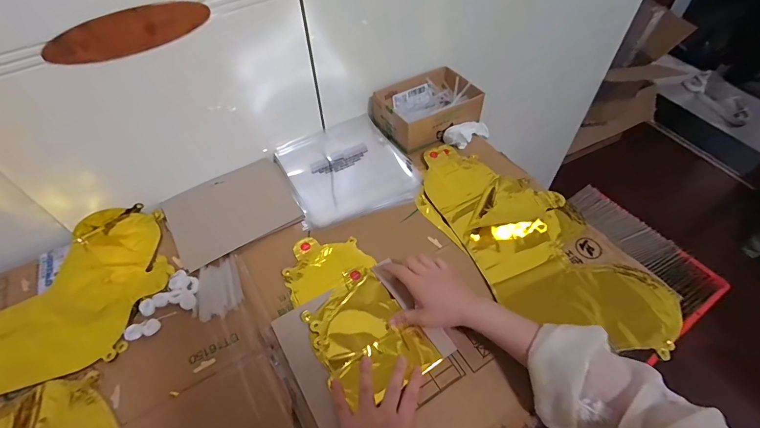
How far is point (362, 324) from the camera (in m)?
0.518
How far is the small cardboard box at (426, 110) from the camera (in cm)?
73.3
